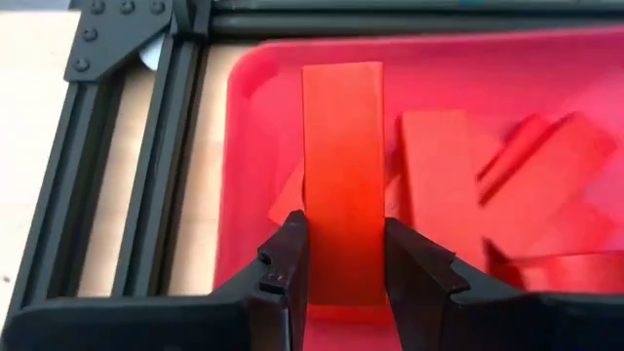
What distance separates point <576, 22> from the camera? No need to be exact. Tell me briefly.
About 17 cm.

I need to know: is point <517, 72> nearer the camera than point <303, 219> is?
No

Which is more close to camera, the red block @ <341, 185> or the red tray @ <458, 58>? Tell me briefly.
It looks like the red block is nearer.

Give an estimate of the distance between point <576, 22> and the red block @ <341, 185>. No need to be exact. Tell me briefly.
It's about 18 cm.

